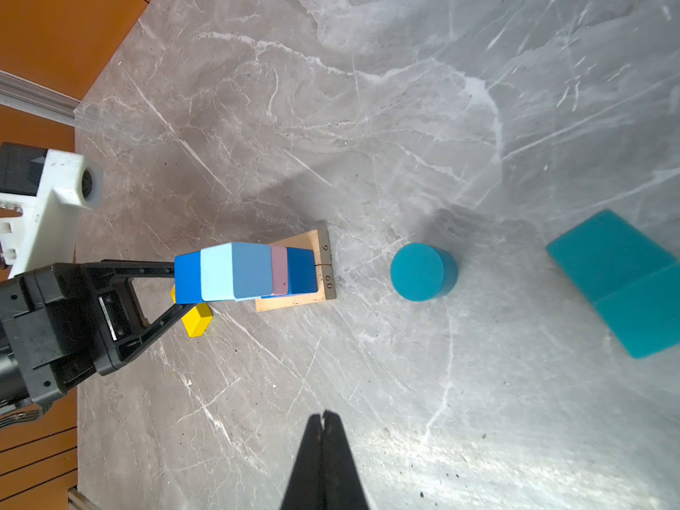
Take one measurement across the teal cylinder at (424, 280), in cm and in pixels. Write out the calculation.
True span ≈ 2.8 cm
Edges: (424, 244), (424, 300)
Apparent span = 300 − 244 = 56 px
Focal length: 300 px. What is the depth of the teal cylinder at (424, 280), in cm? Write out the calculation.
Distance = focal length × true span ÷ apparent span = 300 × 2.8 ÷ 56 = 15.0 cm
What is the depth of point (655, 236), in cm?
13.1
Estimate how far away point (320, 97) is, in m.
0.245
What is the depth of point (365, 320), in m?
0.213
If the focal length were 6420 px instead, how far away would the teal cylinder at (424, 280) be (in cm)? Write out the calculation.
Distance = focal length × true span ÷ apparent span = 6420 × 2.8 ÷ 56 = 321.0 cm
